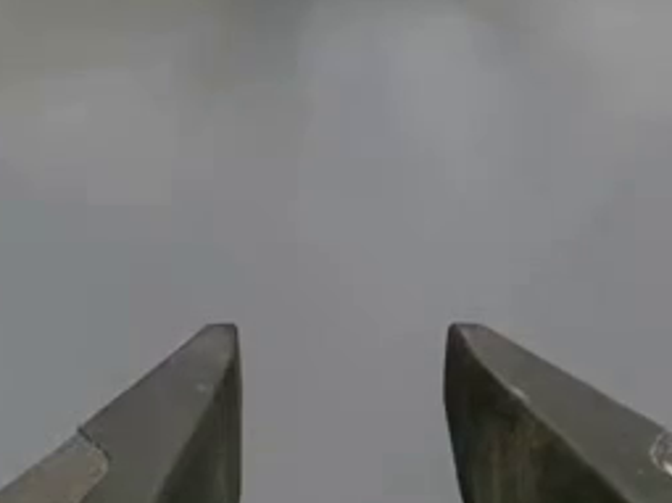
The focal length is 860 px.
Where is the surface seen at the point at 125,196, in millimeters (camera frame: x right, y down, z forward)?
(-92, -24, 364)

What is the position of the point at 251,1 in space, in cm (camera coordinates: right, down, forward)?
(-4.7, -13.7, 45.9)

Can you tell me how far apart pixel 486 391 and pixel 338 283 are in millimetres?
233

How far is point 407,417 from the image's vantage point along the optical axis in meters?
0.284

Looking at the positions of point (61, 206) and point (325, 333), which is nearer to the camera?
point (325, 333)

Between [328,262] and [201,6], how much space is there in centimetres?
20.1

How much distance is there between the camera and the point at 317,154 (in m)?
0.373

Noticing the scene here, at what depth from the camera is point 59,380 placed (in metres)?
0.302

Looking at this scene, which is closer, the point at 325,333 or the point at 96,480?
the point at 96,480

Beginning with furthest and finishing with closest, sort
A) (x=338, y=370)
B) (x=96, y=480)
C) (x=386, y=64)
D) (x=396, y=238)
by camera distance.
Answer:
(x=386, y=64)
(x=396, y=238)
(x=338, y=370)
(x=96, y=480)

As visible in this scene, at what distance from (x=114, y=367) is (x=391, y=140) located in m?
0.154

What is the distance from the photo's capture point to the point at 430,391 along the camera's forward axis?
29.0cm

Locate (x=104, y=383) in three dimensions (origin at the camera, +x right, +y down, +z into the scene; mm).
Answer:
(-83, 47, 300)

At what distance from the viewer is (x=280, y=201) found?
355mm

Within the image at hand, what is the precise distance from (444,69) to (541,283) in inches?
5.21

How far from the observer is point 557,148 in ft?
1.192

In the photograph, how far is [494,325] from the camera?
307mm

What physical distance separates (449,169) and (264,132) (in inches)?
3.36

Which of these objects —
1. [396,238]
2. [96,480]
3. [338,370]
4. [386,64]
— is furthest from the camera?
[386,64]

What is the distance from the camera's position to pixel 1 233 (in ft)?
1.162

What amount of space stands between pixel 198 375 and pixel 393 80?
33.0cm

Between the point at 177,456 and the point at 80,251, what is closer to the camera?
the point at 177,456

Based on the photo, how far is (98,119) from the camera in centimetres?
40.0
